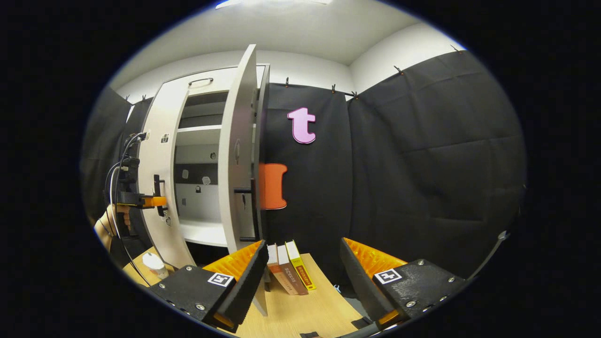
Seen from the camera, of the surface at (188, 196) and the surface at (228, 87) the further one is the surface at (188, 196).
From the viewpoint of this photo, the surface at (328, 179) is 35 in away.
Out of the cabinet near (202, 178) and the surface at (329, 231), the one further from the camera is the surface at (329, 231).
In the depth comparison of the surface at (355, 80) and the surface at (304, 119), the closer one is the surface at (304, 119).
The surface at (381, 188) lies at roughly 30 in from the camera.
